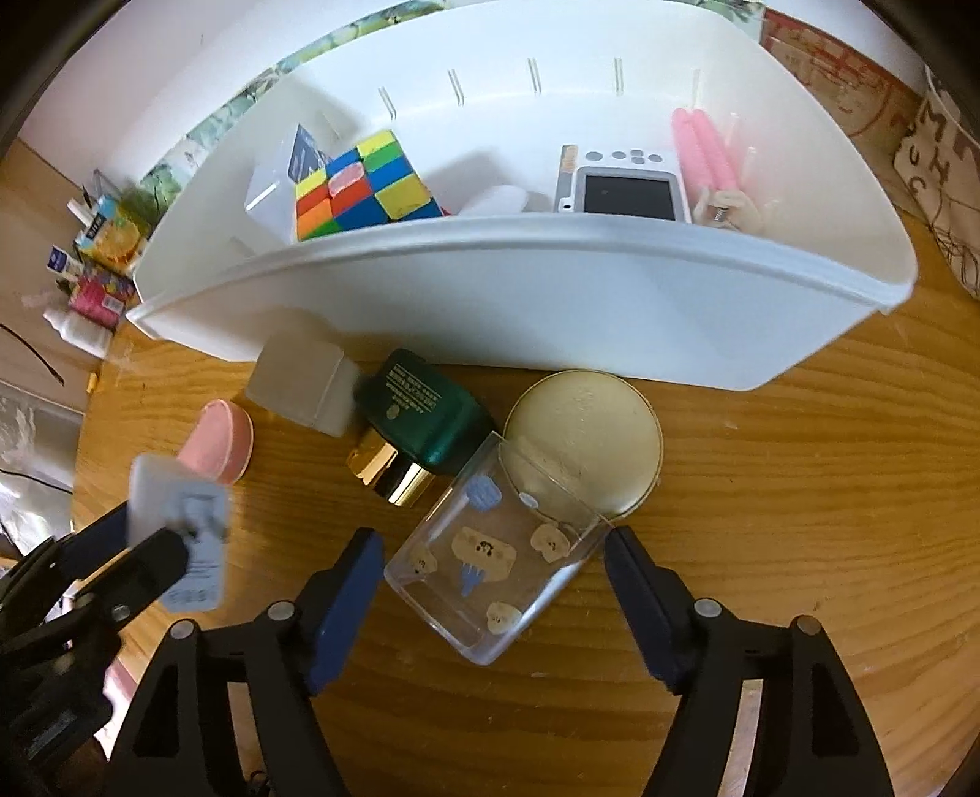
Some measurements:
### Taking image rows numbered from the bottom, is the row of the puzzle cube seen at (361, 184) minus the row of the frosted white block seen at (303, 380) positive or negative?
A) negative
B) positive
B) positive

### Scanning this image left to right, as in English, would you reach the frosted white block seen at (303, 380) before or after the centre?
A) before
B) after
A) before

